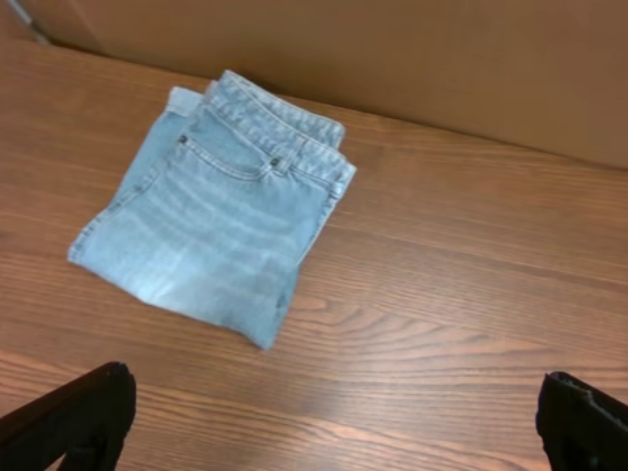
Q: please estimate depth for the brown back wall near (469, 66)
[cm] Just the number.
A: 43.1
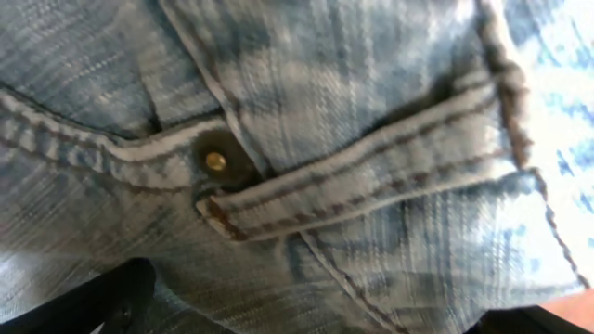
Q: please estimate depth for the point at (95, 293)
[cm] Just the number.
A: 7.0
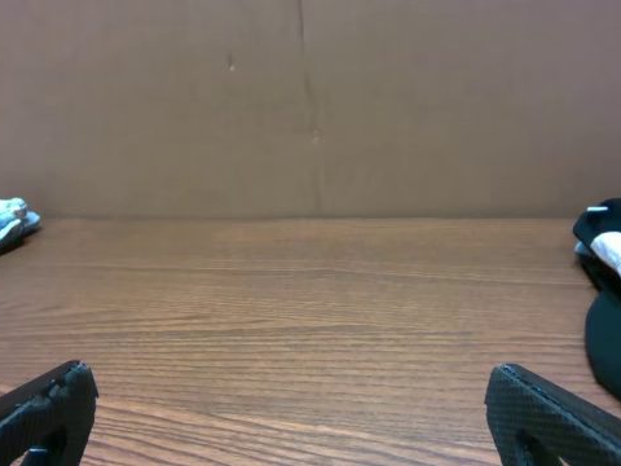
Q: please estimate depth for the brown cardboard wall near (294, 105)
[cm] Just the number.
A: 57.3
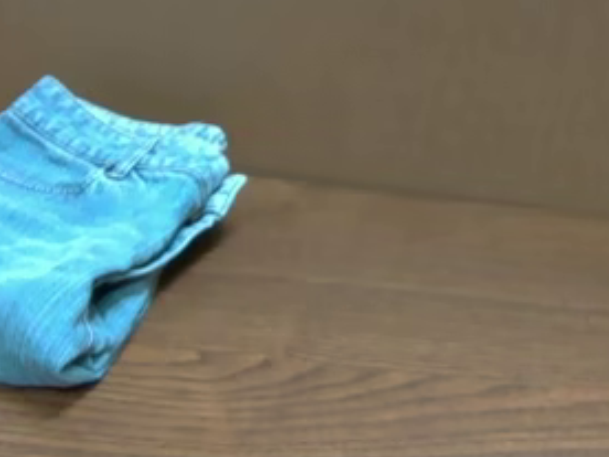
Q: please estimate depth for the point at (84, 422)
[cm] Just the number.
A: 35.1
